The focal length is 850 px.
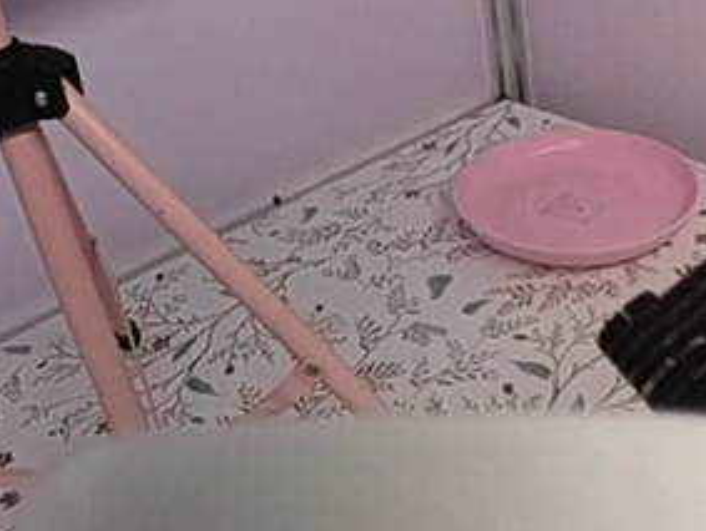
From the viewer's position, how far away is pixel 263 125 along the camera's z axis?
759 millimetres

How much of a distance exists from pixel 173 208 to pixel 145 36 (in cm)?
39.0

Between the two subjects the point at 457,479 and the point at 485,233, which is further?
the point at 485,233

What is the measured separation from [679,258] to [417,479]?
58.6 cm

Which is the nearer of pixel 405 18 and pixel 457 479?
pixel 457 479

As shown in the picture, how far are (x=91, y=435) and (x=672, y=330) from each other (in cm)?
47.7

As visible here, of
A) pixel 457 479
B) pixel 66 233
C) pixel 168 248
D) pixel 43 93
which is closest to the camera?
pixel 457 479

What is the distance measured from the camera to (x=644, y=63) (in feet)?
2.524

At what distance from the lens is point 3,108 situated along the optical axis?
299 millimetres

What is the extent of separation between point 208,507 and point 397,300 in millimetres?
553

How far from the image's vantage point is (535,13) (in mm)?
857

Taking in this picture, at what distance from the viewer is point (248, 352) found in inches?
23.05

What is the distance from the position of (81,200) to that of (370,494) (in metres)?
0.654

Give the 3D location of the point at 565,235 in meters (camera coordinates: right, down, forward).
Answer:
(0.162, -0.022, 0.638)

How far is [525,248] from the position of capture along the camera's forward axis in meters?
0.615

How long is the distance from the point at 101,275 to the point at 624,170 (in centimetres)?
48.1

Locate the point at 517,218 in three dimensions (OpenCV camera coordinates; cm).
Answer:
(13.1, -3.7, 66.9)

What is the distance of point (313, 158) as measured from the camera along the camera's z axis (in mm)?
805

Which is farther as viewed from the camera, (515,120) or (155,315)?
(515,120)

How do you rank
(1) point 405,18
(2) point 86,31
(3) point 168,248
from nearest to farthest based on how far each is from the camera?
(2) point 86,31
(3) point 168,248
(1) point 405,18

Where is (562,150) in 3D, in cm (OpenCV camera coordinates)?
(18.4, -9.9, 72.7)

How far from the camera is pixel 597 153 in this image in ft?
2.357

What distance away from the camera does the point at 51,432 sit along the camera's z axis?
1.770 ft
